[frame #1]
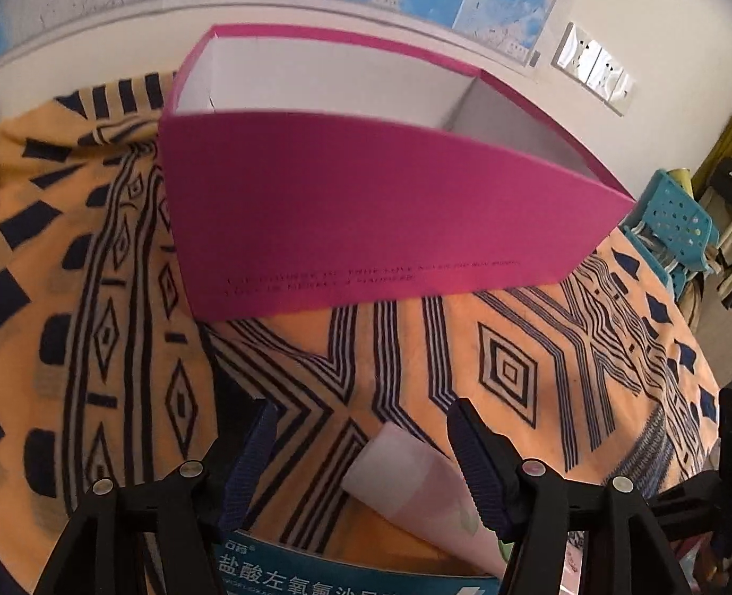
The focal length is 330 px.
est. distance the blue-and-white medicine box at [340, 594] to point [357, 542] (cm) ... 2.9
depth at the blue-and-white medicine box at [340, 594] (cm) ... 7.5
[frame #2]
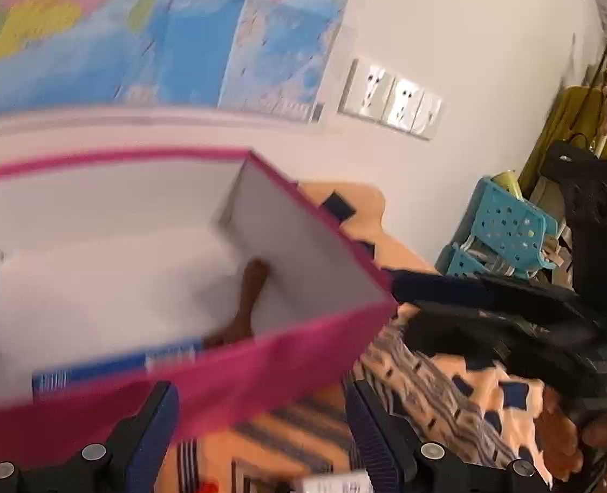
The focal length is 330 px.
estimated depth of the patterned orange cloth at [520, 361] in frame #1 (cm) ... 18.7
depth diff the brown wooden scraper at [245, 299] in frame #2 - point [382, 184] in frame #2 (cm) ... -28.7
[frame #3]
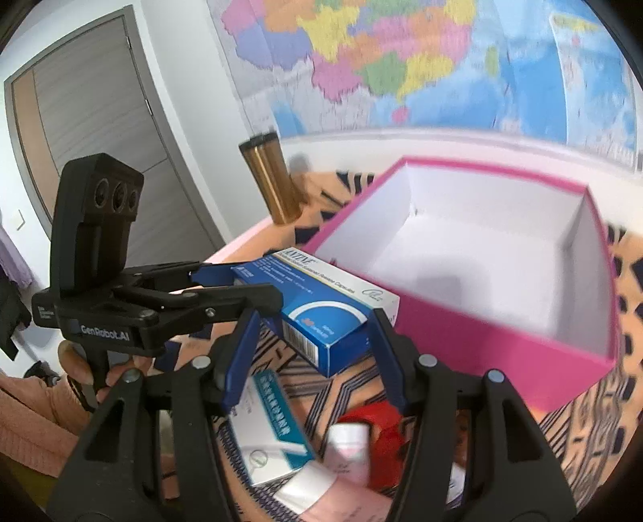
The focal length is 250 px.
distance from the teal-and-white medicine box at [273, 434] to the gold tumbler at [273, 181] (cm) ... 43.5
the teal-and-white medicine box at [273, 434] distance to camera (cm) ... 17.6
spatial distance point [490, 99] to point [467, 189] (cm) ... 14.0
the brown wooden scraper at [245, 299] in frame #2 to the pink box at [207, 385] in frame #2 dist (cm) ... 16.6
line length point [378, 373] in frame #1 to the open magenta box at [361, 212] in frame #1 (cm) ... 7.7
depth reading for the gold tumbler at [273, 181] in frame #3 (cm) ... 48.2
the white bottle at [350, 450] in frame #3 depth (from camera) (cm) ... 14.1
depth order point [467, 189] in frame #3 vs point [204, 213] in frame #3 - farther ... point [204, 213] in frame #3
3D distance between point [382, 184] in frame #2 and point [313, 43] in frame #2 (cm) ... 30.0
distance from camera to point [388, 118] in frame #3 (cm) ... 36.4
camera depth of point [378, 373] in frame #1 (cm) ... 15.6
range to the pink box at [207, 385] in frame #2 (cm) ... 14.4
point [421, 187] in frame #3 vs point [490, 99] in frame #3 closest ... point [490, 99] in frame #3
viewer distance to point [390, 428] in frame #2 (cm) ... 8.3
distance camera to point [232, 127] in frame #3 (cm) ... 74.7
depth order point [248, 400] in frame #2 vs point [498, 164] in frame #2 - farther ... point [498, 164] in frame #2
